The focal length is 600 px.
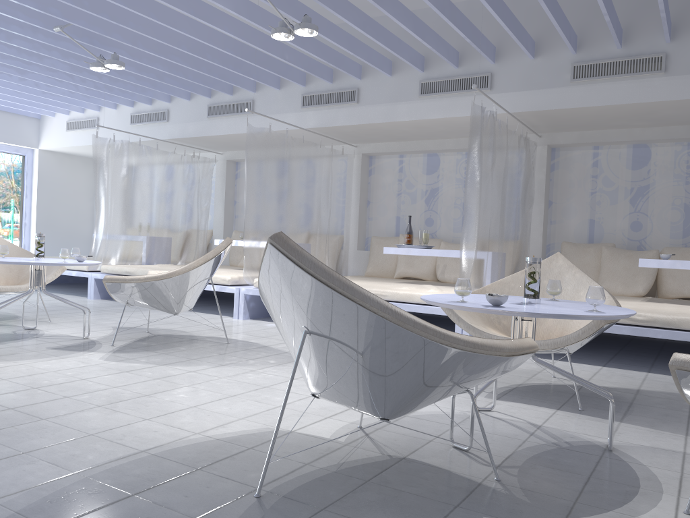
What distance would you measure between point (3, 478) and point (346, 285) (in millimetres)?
1157

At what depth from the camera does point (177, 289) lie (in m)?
3.96

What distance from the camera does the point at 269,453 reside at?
173 centimetres

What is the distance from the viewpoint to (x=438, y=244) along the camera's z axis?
671 cm

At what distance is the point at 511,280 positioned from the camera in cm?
359

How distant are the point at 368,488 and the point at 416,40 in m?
4.96

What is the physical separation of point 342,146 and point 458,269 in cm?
202

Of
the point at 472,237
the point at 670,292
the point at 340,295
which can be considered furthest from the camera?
the point at 670,292

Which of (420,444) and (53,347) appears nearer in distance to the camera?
(420,444)

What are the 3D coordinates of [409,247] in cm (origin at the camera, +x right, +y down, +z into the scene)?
(62, -11, 572)

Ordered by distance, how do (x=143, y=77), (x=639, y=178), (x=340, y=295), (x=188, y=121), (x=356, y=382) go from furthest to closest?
(x=188, y=121), (x=143, y=77), (x=639, y=178), (x=356, y=382), (x=340, y=295)

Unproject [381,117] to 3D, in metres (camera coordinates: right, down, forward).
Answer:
(0.36, -1.42, 6.02)

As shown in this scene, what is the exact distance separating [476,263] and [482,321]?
1.42 metres

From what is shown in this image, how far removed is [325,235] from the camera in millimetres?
6815

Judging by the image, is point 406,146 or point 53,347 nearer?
point 53,347

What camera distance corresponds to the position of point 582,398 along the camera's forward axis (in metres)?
3.11

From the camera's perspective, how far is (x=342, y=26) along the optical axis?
6.27 m

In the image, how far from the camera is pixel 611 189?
6.01m

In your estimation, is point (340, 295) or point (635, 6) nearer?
point (340, 295)

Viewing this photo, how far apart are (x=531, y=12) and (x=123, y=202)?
488 cm

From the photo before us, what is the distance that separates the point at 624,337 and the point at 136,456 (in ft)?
16.4

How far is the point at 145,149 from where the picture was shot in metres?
7.34

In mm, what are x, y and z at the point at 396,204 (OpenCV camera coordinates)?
(626, -659, 7259)
